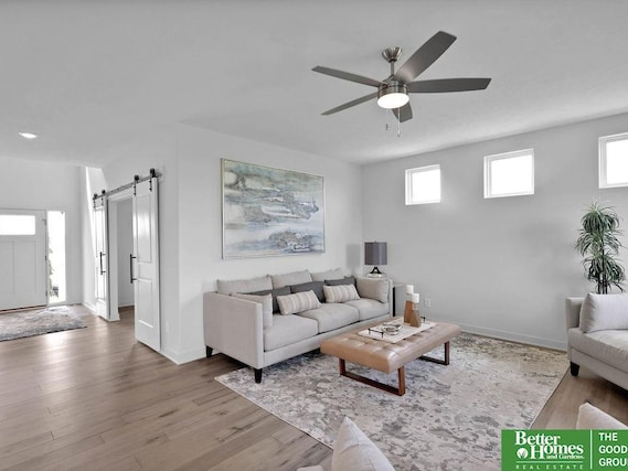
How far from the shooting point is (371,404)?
2803 mm

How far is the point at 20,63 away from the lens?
2389 mm

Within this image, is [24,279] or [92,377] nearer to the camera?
[92,377]

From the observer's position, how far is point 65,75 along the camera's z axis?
259 centimetres

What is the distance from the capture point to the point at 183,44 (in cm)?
221

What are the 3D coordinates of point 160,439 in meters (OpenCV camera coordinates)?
(-1.09, 1.45, 2.34)

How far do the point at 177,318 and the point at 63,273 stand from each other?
16.6 feet

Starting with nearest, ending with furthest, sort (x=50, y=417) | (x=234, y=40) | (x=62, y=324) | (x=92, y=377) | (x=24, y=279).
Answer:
(x=234, y=40)
(x=50, y=417)
(x=92, y=377)
(x=62, y=324)
(x=24, y=279)

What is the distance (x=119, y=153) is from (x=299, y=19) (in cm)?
401

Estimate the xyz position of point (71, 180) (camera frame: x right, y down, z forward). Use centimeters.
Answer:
(-526, -119, 709)

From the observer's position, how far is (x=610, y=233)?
362cm

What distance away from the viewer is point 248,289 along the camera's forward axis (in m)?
4.08

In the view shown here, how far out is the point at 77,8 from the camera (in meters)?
1.82

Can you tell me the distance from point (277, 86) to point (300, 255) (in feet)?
9.14

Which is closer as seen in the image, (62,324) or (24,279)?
(62,324)

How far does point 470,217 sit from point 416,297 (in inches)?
78.7

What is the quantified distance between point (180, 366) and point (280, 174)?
2793mm

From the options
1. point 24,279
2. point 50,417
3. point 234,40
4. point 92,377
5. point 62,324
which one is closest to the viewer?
point 234,40

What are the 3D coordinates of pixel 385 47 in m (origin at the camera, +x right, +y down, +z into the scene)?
(0.49, -1.29, 2.30)

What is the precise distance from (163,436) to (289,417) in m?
0.92

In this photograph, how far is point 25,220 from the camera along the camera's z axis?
6572 millimetres

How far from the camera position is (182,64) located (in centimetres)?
247

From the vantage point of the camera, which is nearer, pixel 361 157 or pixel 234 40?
pixel 234 40
